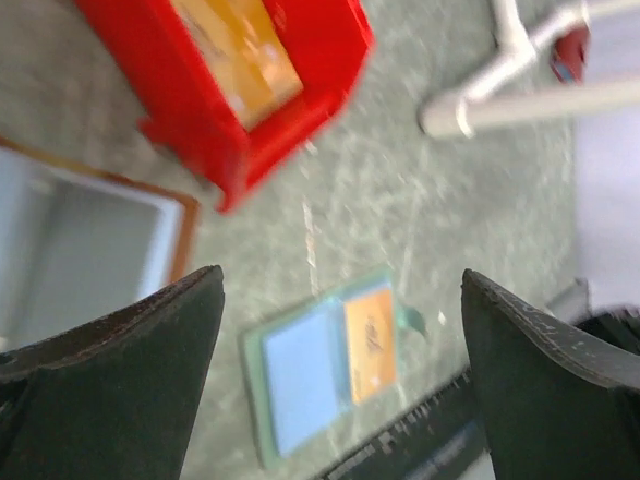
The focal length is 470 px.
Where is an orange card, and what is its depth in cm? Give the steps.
Pixel: (369, 310)
Endpoints: (367, 295), (374, 393)
Size in pixels = sqrt((374 - 367)^2 + (393 - 295)^2) = 98 px
True size: about 8.3 cm
Distance = focal length * true size / size in pixels = 470 * 8.3 / 98 = 39.8 cm
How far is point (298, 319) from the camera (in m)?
0.344
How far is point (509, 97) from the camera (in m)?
0.387
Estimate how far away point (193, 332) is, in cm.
12.3
